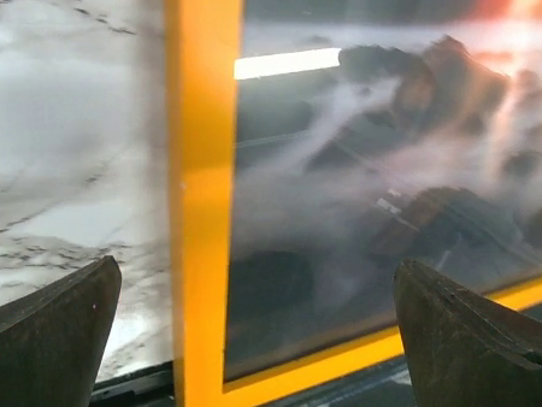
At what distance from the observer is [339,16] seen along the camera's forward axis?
0.19 meters

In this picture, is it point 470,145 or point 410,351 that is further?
point 470,145

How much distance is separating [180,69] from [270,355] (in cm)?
17.3

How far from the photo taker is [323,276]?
254 mm

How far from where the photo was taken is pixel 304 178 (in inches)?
8.65

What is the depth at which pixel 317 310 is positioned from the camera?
0.872 ft

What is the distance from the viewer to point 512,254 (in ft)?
1.09

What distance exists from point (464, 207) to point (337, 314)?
0.329 feet

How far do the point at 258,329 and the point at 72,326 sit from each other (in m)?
0.15

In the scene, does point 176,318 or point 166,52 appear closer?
point 166,52

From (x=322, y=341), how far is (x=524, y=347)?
0.21 m

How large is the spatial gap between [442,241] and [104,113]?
8.28 inches

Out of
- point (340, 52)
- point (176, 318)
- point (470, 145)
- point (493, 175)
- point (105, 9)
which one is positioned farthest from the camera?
point (493, 175)

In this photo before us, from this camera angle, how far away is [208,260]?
20.4cm

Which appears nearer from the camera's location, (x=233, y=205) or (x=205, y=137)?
(x=205, y=137)

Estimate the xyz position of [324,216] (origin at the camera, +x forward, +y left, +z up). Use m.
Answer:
(0.236, -0.027, -0.006)

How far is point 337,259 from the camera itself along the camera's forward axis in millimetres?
253

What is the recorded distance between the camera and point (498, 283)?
1.131 feet

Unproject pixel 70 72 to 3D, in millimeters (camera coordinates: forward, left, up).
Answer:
(159, 67, 44)

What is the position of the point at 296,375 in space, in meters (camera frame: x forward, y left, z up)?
(0.277, -0.015, -0.102)

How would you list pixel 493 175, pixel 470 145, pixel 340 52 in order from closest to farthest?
pixel 340 52 < pixel 470 145 < pixel 493 175

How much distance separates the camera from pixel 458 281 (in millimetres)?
319

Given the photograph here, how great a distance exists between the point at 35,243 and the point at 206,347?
9.4 cm
